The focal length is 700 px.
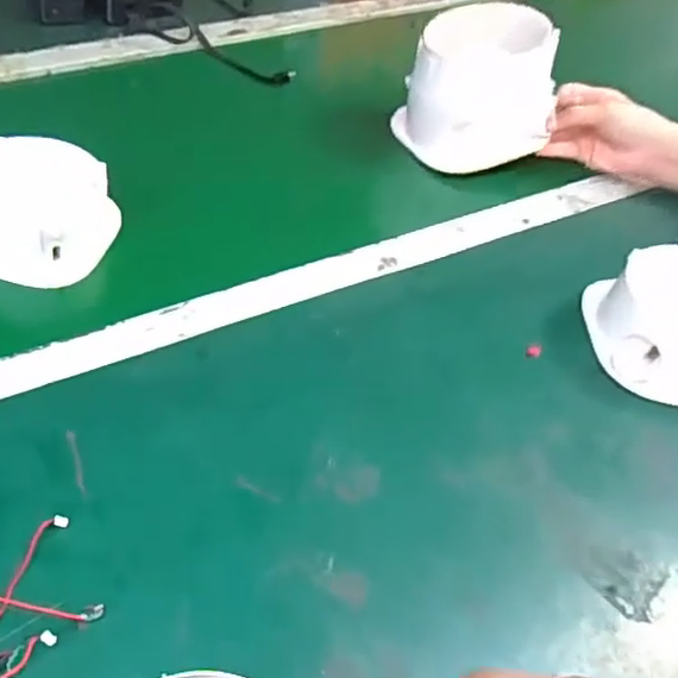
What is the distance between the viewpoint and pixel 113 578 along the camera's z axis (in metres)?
0.362

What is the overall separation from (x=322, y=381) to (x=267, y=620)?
18.7 centimetres

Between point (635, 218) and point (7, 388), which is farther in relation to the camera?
point (635, 218)

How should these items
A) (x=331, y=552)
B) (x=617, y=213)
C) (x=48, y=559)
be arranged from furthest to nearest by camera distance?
(x=617, y=213)
(x=331, y=552)
(x=48, y=559)

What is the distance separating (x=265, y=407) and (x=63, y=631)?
0.198m

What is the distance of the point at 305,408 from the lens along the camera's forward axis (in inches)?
18.95

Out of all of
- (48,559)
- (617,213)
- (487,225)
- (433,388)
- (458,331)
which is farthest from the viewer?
(617,213)

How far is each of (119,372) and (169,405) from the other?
48 mm

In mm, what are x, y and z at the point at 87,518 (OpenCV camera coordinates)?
(-148, 106, 384)

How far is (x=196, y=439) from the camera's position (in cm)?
43.7

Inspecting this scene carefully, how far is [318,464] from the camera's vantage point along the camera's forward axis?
1.489 ft

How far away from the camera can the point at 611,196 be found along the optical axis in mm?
789

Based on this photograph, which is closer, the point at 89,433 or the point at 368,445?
the point at 89,433

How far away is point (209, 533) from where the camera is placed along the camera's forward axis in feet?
1.290

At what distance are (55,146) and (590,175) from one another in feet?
1.744

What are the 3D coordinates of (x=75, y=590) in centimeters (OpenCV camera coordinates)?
(-14.4, 14.0, 35.2)

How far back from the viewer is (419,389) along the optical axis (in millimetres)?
523

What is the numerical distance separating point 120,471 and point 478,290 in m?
0.346

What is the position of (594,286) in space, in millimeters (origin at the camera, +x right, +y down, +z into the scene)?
(200, -36, 658)

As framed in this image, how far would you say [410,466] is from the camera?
0.473 m

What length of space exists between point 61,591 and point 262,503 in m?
0.131

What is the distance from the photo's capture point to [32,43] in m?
0.795

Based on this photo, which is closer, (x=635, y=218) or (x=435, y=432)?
(x=435, y=432)
